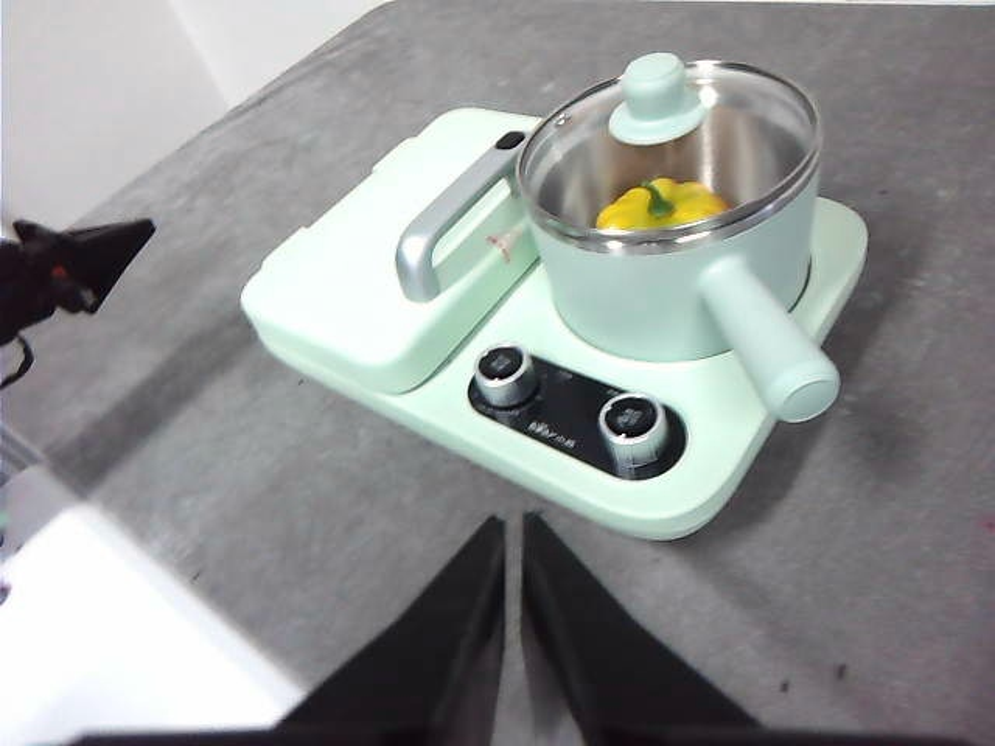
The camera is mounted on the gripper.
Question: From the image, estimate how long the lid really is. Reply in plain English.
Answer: 15.5 cm.

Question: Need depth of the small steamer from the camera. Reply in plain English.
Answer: The depth is 35.5 cm.

